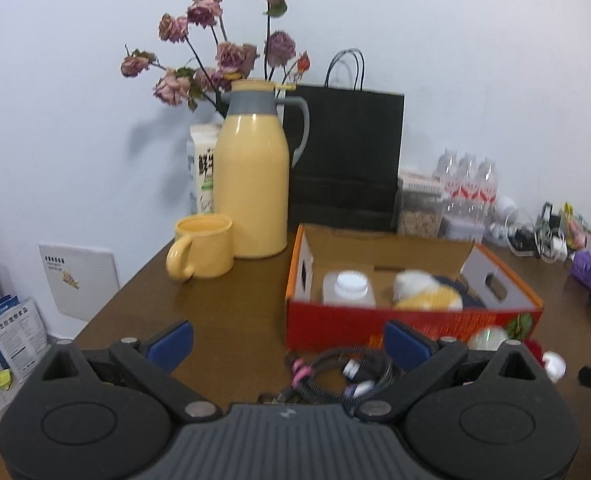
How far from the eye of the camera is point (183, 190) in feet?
2.532

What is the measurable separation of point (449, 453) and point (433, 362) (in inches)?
1.62

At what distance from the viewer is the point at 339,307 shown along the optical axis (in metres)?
0.286

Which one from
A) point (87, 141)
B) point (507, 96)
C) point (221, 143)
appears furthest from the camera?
point (87, 141)

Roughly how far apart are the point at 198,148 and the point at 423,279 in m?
0.462

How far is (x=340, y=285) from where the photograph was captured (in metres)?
0.348

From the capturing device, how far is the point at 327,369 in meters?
0.285

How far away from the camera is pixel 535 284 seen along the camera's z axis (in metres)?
0.486

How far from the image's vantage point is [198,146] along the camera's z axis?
1.785ft

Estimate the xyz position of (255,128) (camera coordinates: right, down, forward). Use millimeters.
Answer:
(-65, -186, 469)

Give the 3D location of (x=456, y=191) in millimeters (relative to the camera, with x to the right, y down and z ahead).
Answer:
(406, -125, 669)

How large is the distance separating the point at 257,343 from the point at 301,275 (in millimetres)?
103

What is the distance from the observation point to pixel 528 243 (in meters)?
0.657

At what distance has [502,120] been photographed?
2.077ft

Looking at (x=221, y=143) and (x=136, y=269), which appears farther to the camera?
(x=136, y=269)

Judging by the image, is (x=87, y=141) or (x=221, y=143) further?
(x=87, y=141)

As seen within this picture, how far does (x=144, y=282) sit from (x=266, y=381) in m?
0.276
